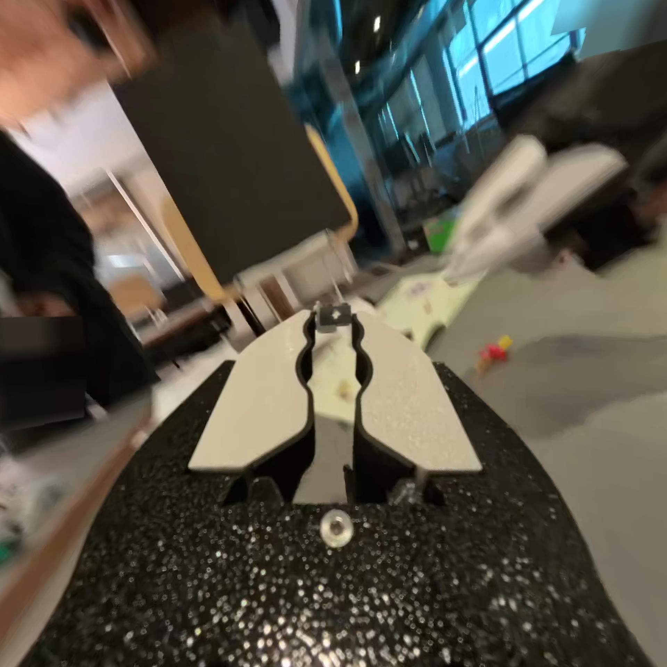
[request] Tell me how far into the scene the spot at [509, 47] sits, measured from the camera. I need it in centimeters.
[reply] 418.9 cm
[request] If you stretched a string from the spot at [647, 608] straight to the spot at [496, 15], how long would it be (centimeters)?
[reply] 665.2 cm
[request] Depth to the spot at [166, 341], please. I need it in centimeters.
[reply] 178.9 cm
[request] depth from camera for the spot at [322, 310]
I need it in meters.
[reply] 0.141 m
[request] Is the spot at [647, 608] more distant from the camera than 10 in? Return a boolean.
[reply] false
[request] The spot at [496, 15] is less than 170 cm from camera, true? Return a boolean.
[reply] false
